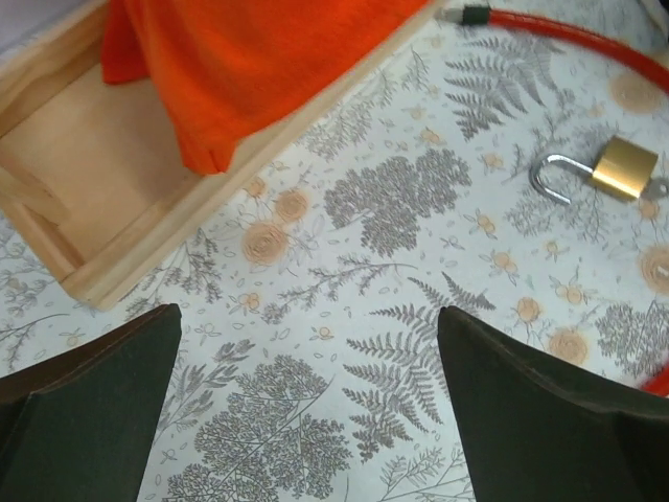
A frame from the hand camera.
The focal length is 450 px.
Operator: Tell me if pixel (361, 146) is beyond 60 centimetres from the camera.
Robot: No.
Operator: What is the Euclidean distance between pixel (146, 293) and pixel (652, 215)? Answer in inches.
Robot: 16.9
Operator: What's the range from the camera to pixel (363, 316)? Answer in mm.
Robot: 361
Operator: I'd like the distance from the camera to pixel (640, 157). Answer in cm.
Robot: 38.0
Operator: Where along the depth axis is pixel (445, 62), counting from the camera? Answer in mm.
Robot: 445
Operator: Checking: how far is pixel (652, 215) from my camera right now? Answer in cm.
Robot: 38.2
